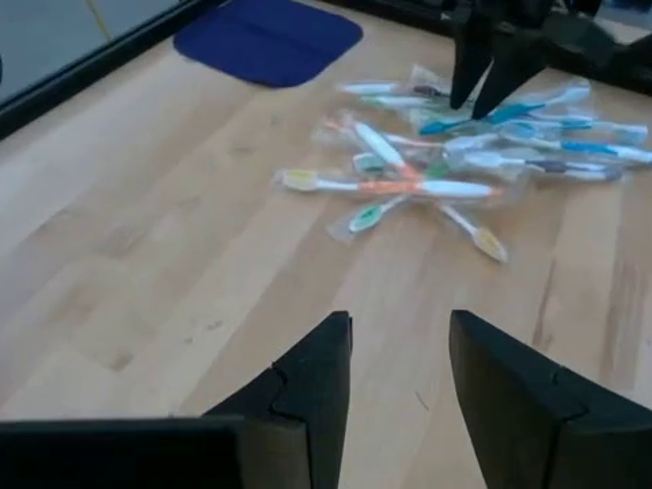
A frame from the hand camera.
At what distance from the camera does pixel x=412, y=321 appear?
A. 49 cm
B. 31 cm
B
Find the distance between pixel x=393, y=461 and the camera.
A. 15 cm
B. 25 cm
B
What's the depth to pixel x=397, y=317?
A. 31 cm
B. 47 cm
A
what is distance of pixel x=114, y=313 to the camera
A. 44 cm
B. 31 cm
B
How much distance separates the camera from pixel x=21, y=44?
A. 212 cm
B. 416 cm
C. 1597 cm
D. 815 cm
A
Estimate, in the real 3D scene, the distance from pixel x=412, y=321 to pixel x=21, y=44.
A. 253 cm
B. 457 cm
A
